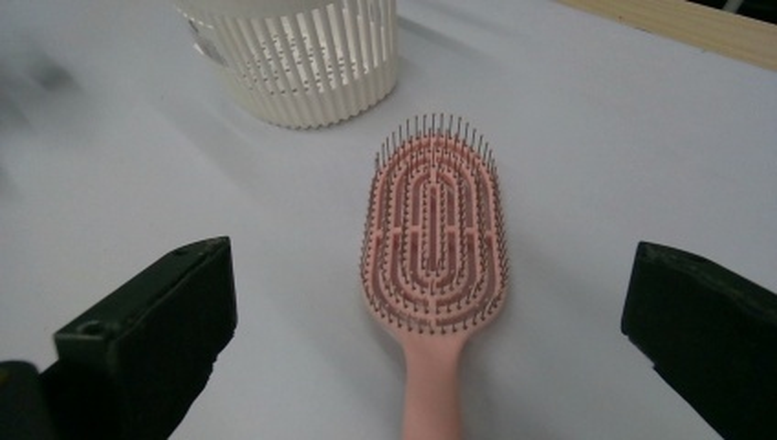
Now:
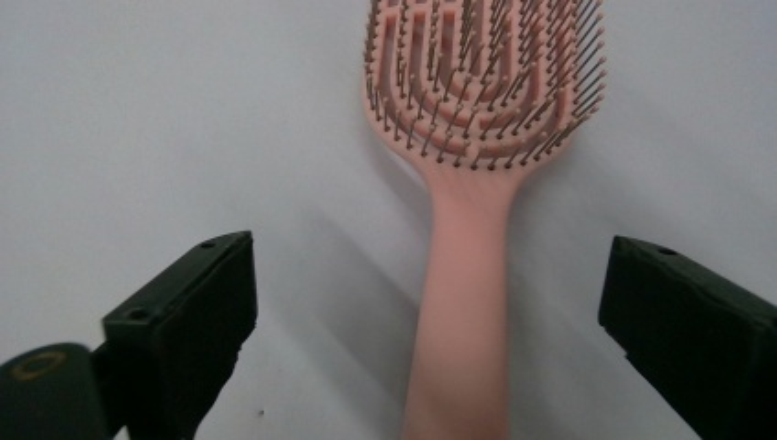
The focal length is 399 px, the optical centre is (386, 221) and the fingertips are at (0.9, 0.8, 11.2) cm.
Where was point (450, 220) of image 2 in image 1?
[417, 369]
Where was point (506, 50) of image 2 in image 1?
[452, 253]
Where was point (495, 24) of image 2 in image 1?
[444, 237]
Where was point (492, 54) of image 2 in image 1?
[443, 256]
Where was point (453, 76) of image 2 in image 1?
[419, 273]
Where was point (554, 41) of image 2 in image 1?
[485, 244]
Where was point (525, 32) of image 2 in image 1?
[464, 241]
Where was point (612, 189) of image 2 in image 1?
[539, 340]
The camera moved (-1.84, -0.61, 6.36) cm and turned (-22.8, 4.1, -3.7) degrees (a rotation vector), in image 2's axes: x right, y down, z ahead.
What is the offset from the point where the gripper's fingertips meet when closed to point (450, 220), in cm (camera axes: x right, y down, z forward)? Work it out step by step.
Match in image 1: (417, 369)
Lens distortion: small
Corrected for the turn = (417, 369) rotated by (22.8, -4.1, 3.7) degrees = (383, 204)
Disparity in x = 383 − 450 = -67 px
Pixels from centre = 383 − 386 = -3 px
Depth = (focal length × move right − pixels from centre × move ahead) / disparity = (399 × (-1.84) − (-3) × 6.36) / (-67) = (-734.16 − (-19.08)) / (-67) = -715.08 / (-67) = 10.7 cm
Right of the camera = (x − centre x) × depth / focal length = (450 − 386) × 10.7 / 399 = 1.7 cm
Down from the camera = (y − centre y) × depth / focal length = (220 − 221) × 10.7 / 399 = 0.0 cm
Offset = (right, down, depth) − fingertips = (1.7, 0.0, 10.7) − (0.9, 0.8, 11.2) = (0.8, -0.8, -0.5) cm
Between the fingers? yes
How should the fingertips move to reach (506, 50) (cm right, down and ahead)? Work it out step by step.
Match in image 1: (452, 253)
Lens distortion: small
Corrected for the turn = (452, 253) rotated by (22.8, -4.1, 3.7) degrees = (428, 94)
Disparity in x = 428 − 506 = -78 px
Pixels from centre = 428 − 386 = 42 px
Depth = (focal length × move right − pixels from centre × move ahead) / disparity = (399 × (-1.84) − 42 × 6.36) / (-78) = (-734.16 − 267.12) / (-78) = -1001.28 / (-78) = 12.8 cm
Right of the camera = (x − centre x) × depth / focal length = (506 − 386) × 12.8 / 399 = 3.8 cm
Down from the camera = (y − centre y) × depth / focal length = (50 − 221) × 12.8 / 399 = -5.5 cm
Offset = (right, down, depth) − fingertips = (3.8, -5.5, 12.8) − (0.9, 0.8, 11.2) = (2.9, -6.3, 1.6) cm
Between the fingers? no
